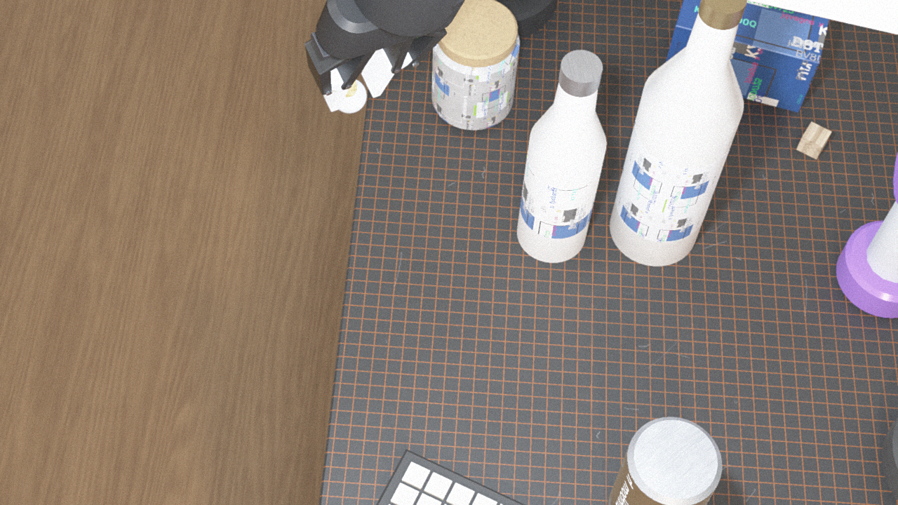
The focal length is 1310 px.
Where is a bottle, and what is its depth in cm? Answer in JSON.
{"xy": [680, 142], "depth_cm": 96.8}
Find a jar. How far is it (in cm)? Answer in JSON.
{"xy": [476, 66], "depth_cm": 110.9}
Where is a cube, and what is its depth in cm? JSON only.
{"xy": [814, 140], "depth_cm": 117.1}
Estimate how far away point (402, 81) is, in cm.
121.7
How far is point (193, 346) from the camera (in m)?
2.10
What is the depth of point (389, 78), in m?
0.92
